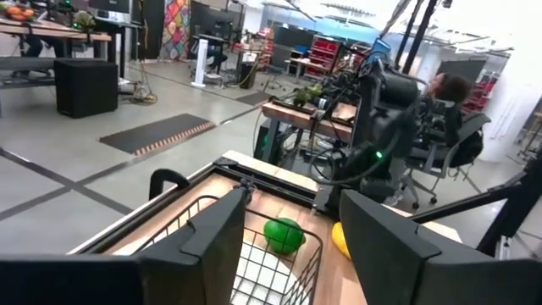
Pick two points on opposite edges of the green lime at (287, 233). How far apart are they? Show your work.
Physical span ≈ 7.7 cm
Edge pixels: (267, 241), (301, 228)
Span in the image = √((301 − 267)² + (241 − 228)²) = 36 px
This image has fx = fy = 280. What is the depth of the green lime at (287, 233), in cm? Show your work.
Distance from the camera = focal length × physical span ÷ span in the image = 280 × 7.7 ÷ 36 = 59.9 cm
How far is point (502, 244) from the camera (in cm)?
60.8
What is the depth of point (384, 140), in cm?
54.2
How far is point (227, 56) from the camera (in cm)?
559.8
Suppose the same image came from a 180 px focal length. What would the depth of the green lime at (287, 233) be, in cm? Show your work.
Distance from the camera = focal length × physical span ÷ span in the image = 180 × 7.7 ÷ 36 = 38.5 cm
